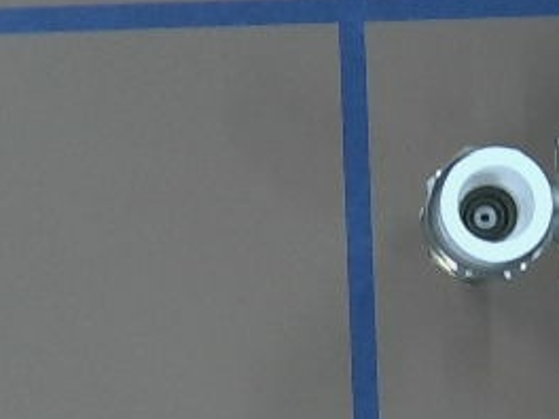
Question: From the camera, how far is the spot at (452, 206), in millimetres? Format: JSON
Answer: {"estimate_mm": 290}

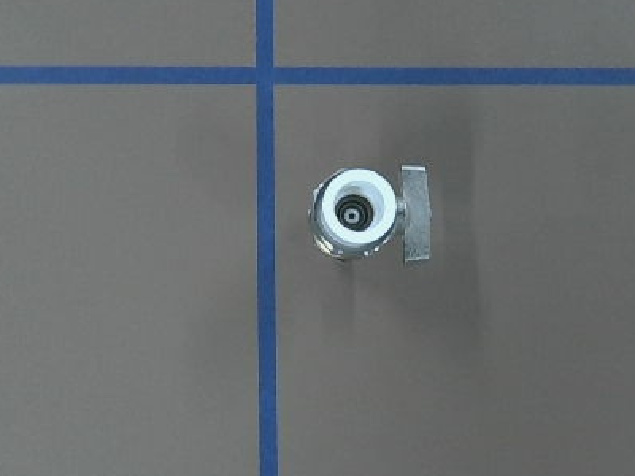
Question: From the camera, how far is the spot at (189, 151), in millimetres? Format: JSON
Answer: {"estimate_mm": 422}

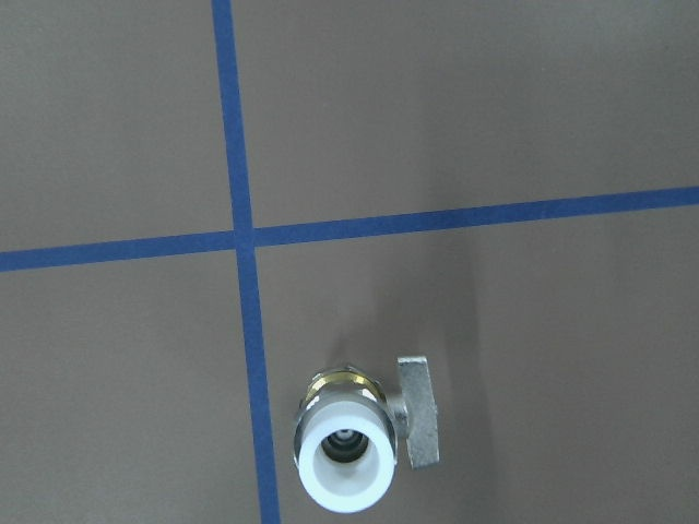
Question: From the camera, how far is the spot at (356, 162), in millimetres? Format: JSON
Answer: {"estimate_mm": 271}

